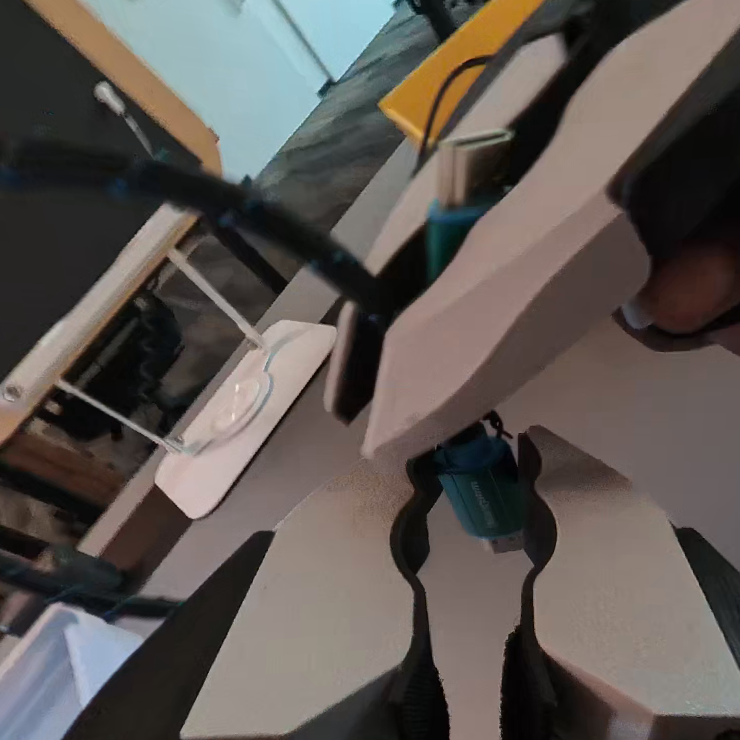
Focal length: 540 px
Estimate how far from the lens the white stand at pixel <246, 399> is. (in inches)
Approximately 23.2 in.
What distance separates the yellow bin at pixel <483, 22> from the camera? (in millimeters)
I'd estimate 543 mm.
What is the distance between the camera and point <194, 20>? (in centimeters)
Looks like 467.0 cm.
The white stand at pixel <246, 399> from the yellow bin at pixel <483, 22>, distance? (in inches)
Approximately 16.2 in.
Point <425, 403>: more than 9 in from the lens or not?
no
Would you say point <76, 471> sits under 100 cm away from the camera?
no
